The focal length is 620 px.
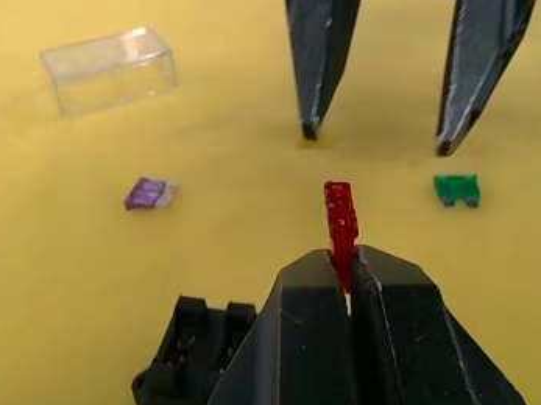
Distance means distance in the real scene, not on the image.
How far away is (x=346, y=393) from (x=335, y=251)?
1.28 inches

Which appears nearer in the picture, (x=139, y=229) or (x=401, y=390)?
(x=401, y=390)

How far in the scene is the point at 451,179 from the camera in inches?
10.25

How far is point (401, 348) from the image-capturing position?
0.066 metres

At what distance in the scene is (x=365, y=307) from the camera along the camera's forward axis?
2.97 inches

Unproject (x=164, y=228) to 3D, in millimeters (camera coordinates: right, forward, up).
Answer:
(-43, 248, -10)

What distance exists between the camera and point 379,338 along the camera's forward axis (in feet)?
0.225

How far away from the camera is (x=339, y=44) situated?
132 millimetres

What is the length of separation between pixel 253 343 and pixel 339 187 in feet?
0.129

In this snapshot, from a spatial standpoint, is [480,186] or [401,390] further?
[480,186]

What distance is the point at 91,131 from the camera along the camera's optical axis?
30.8cm

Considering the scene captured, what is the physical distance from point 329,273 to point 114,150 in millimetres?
229

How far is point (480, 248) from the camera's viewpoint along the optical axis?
0.763 feet

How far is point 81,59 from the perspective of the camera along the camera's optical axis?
1.103 feet

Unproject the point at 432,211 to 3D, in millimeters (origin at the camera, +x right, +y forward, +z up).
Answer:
(66, 250, -3)

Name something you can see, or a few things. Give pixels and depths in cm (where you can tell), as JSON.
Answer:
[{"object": "clear cover", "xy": [108, 70]}, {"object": "purplish fuse", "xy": [145, 195], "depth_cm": 26.2}]

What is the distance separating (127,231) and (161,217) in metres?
0.015
